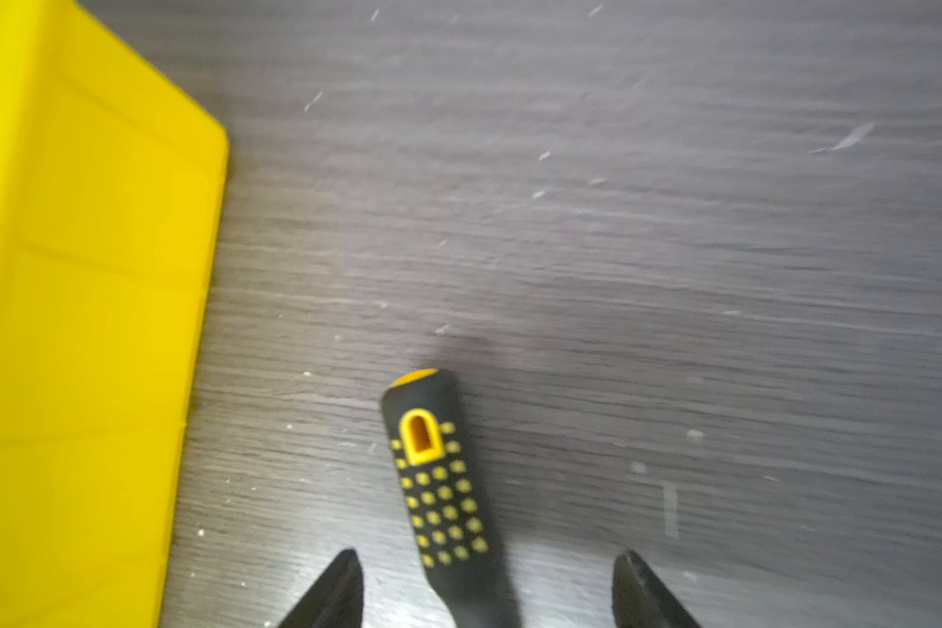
Relative to the TCP, is the bin at pixel (44,342) off to the right?
A. No
B. Yes
A
how far up or down should you move the gripper, in its own frame, to line up on the bin at pixel (44,342)?
A. up: 0.034m
B. down: 0.034m
A
Looking at the image, how far left or right of the fingertips is the screwdriver at pixel (441,504)?
Left: 0.016m.
Compute the distance along the gripper's forward axis from the finger tips to the screwdriver at pixel (441,504).
A. 0.048m
B. 0.028m
B
